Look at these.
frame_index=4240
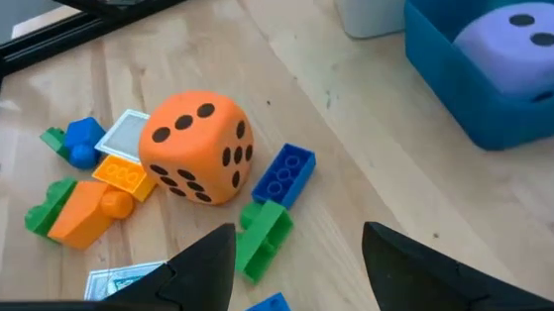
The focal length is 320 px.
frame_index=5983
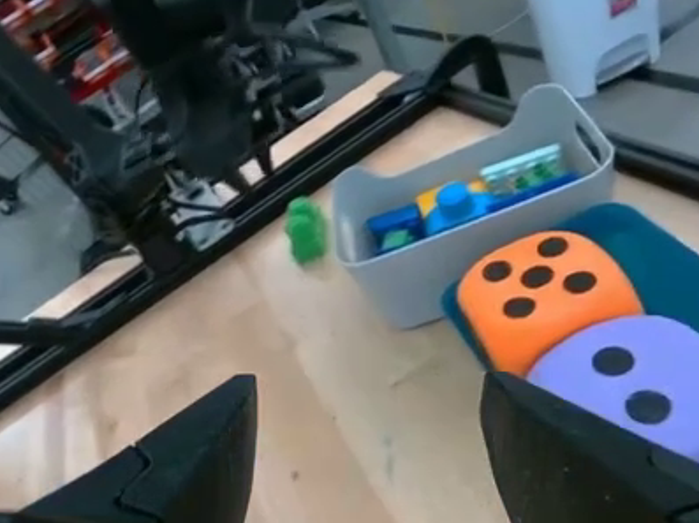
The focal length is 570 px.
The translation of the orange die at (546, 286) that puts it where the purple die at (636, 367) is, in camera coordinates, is 18 millimeters right, 37 millimeters down and 52 millimeters back.
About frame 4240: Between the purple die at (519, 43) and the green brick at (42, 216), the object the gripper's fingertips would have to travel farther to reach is the green brick.
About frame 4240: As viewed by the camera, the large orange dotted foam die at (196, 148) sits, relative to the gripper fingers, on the left.
